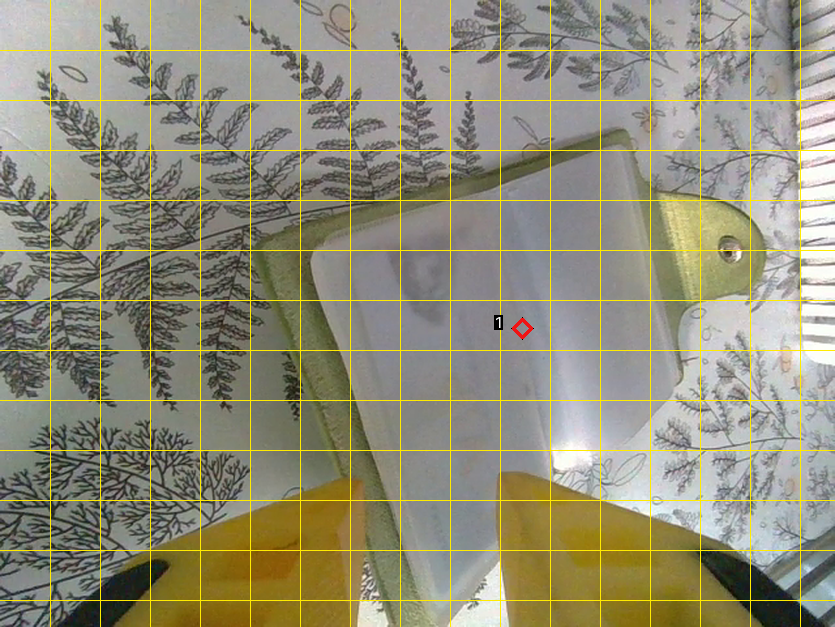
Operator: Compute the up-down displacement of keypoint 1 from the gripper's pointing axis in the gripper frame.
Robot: You need 0.1 centimeters up.
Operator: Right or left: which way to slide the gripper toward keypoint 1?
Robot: Going by the photo, right.
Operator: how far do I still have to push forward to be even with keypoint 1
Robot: Roughly 6.7 centimeters ahead of the tips.
